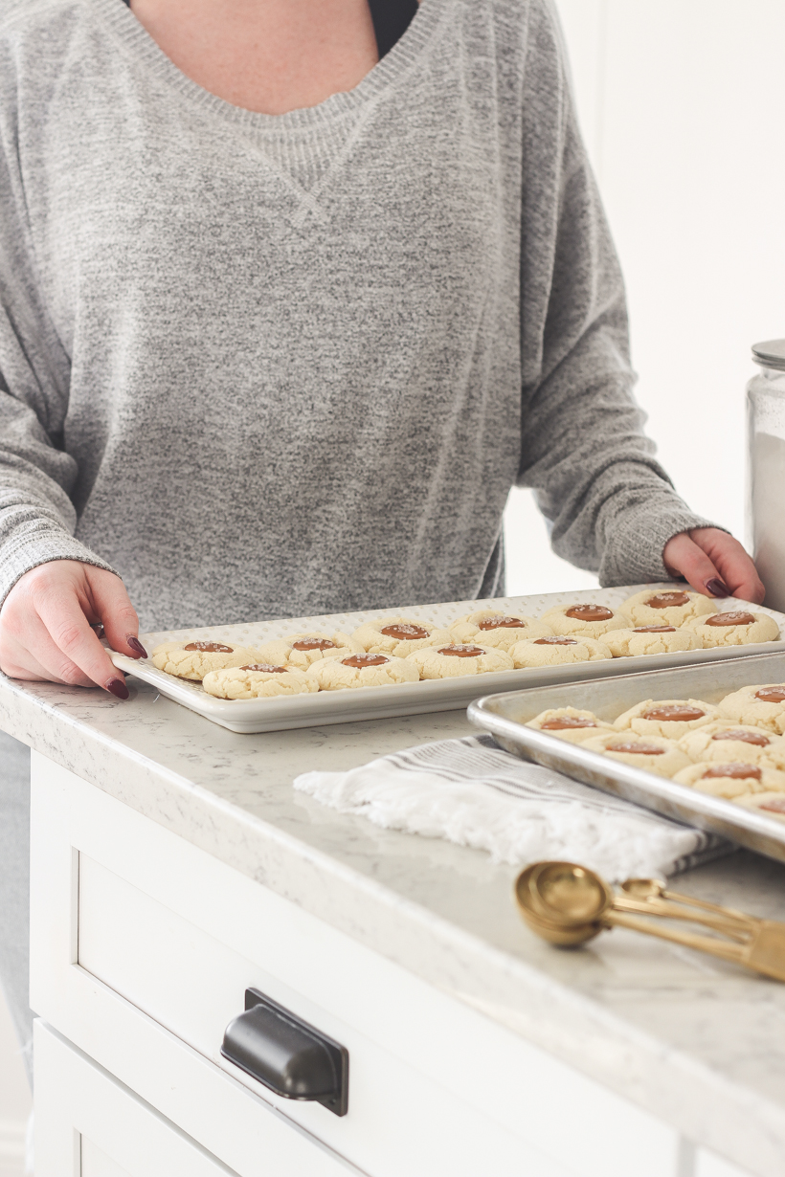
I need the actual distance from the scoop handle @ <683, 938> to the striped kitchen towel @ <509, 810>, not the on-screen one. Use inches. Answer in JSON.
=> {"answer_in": 6.3}
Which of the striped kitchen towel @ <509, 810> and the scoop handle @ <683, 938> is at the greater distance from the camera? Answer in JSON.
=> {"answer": "striped kitchen towel"}
